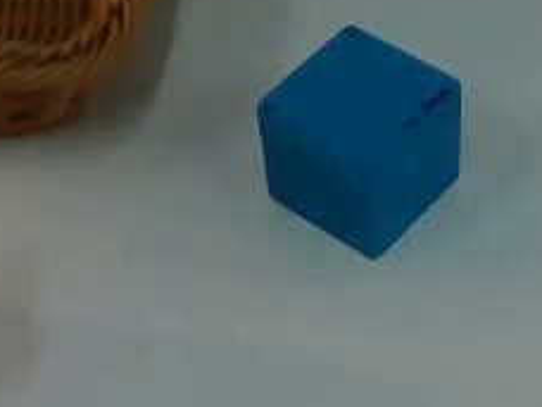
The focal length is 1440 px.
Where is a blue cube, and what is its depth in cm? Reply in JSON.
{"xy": [362, 139], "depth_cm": 46.7}
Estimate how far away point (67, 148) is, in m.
0.541
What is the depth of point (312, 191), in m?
0.494
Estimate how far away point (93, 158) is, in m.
0.537
